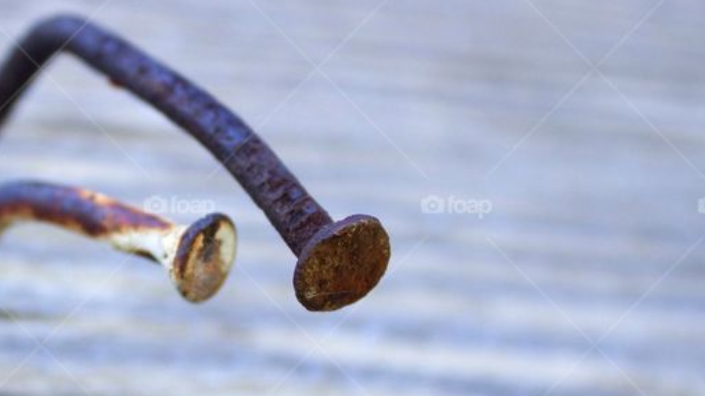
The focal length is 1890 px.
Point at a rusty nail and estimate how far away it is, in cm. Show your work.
Position in the image: (213, 128)
Opposite edges: (6, 57), (388, 256)
Span in the image = √((388 - 6)² + (256 - 57)²) = 431 px
True span ≈ 3.3 cm
Depth = focal length × true span / span in the image = 1890 × 3.3 / 431 = 14.5 cm
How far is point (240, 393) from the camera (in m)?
0.175
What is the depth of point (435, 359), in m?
0.190
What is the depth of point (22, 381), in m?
0.167
